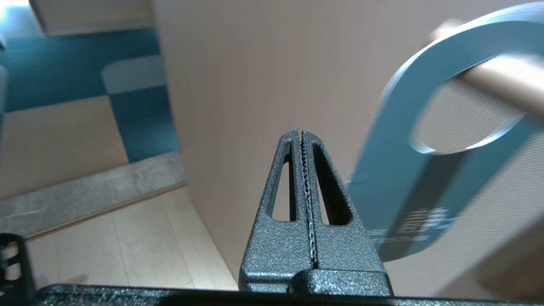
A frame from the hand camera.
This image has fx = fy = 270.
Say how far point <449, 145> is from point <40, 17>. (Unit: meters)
3.100 meters
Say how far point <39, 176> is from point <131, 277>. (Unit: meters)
0.733 meters
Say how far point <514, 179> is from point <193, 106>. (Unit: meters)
0.676 meters
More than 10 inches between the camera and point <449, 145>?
nope
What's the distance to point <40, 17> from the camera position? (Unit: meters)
2.250 meters
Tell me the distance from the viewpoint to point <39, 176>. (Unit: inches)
50.2 inches
